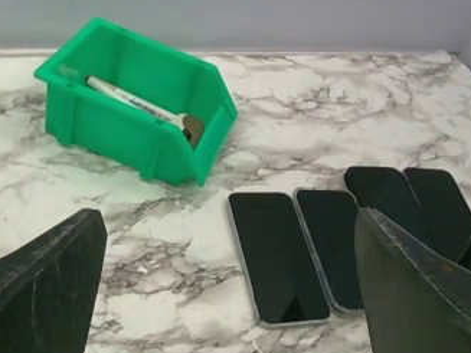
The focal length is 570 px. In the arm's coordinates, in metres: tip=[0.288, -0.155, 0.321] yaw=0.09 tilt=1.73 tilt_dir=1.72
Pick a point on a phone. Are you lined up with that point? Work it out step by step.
Phone: at (287, 294)
Where the gripper would land if lowered straight down: below the image
Offset right in the image: about 0.122 m
Offset up in the image: about 0.201 m
Image right, in the arm's axes = (cos(yaw), sin(yaw)) = (cos(0.09), sin(0.09)) = (0.996, 0.090)
Image up, in the arm's axes = (-sin(yaw), cos(yaw)) = (-0.090, 0.996)
Move = offset right * image right + offset up * image up = 0.122 * (0.996, 0.090) + 0.201 * (-0.090, 0.996) = (0.103, 0.211) m
Goal = tip + move = (0.288, -0.155) + (0.103, 0.211) = (0.391, 0.056) m
Length of the move = sqrt(0.103^2 + 0.211^2) = 0.235 m
Lined up (within 0.02 m)? 0.235 >= 0.02, so no
